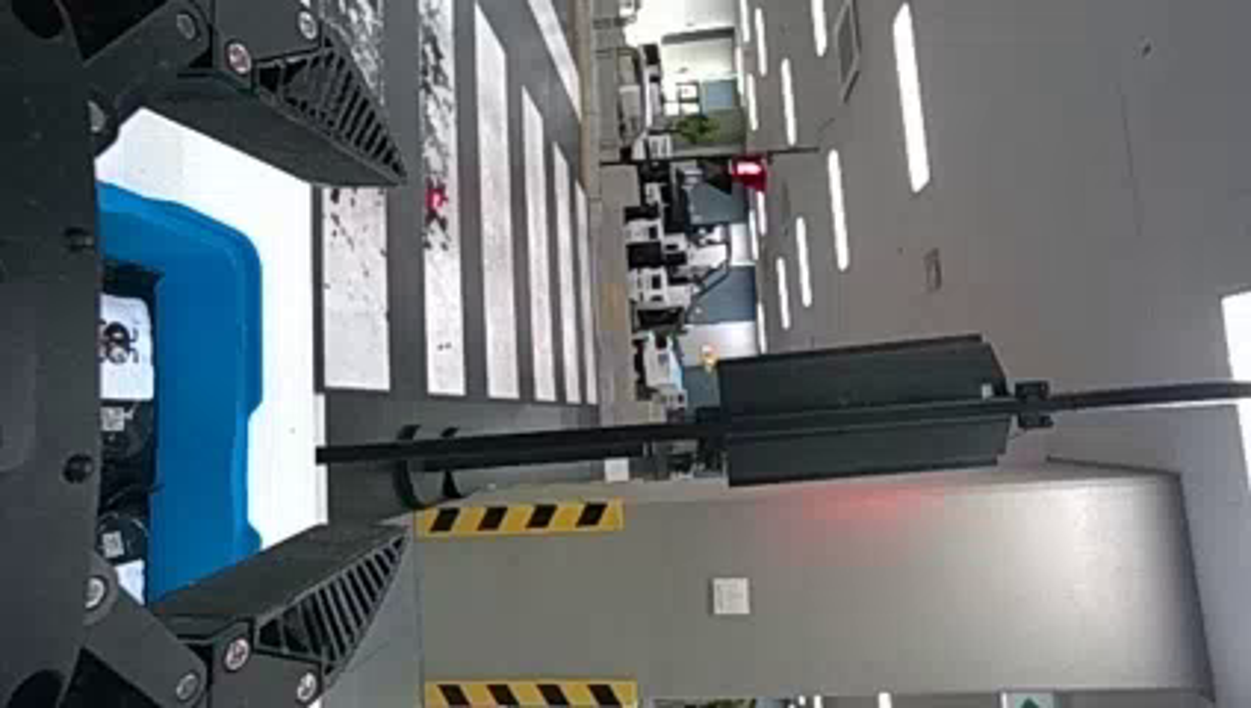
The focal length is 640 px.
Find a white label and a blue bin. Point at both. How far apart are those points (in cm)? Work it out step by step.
White label: at (122, 346), depth: about 38.2 cm
Blue bin: at (163, 237), depth: about 39.3 cm
Gap across the image: about 7.0 cm
Depth gap = 39.3 - 38.2 = 1.1 cm
Distance = sqrt(gap across the image^2 + depth gap^2) = sqrt(7.0^2 + 1.1^2) = 7.1 cm
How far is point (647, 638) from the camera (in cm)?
228.9
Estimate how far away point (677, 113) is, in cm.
764.0
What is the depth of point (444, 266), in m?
2.93
